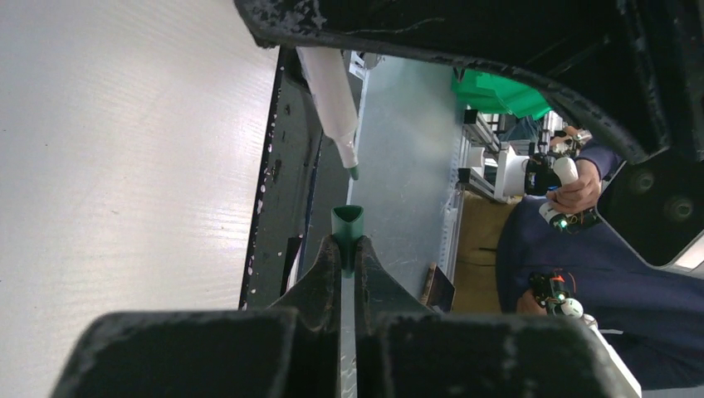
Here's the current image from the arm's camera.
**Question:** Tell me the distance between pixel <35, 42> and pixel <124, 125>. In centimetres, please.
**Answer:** 5.0 cm

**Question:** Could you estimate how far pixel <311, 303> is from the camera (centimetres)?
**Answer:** 7.9 cm

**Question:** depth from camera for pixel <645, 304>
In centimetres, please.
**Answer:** 74.0 cm

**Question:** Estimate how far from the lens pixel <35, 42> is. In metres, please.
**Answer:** 0.163 m

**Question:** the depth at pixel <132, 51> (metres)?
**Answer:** 0.198 m

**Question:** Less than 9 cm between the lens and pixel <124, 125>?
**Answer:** no

